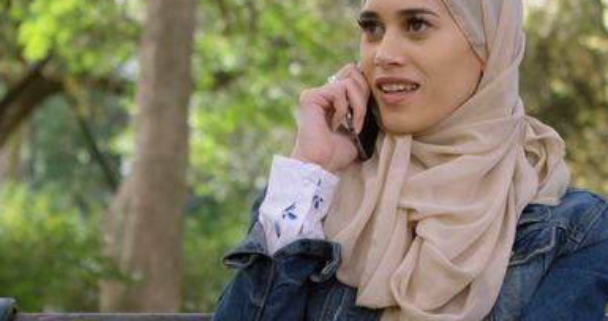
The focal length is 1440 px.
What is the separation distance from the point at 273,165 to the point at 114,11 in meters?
11.5

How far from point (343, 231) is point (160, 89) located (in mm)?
8192

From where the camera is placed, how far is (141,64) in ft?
35.1

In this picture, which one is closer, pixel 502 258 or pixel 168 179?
pixel 502 258

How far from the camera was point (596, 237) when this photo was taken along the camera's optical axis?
2307 mm

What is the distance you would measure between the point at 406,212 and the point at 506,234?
163mm

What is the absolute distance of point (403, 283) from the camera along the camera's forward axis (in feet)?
7.39

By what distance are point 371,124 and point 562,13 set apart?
11.1 meters

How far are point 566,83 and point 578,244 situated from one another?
551 inches

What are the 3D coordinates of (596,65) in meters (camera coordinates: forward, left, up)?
(15.80, -3.20, 1.04)

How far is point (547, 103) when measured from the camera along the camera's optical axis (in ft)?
53.2

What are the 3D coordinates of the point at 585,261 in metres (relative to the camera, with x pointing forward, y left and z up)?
(2.29, -0.45, -0.16)

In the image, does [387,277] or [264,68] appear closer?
[387,277]

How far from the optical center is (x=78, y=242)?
1032cm

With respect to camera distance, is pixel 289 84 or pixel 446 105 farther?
pixel 289 84

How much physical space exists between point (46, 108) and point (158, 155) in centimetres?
2474

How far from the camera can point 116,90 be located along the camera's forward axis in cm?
1694

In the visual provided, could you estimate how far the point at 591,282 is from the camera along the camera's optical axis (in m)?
2.26

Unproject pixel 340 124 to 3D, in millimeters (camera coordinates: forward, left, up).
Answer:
(2433, -61, 62)

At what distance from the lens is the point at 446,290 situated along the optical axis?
7.34ft

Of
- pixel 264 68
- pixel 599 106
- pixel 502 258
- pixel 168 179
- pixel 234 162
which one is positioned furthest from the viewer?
pixel 234 162

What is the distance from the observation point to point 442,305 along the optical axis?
2256 mm

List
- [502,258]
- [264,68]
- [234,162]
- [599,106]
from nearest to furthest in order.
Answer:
[502,258], [264,68], [599,106], [234,162]
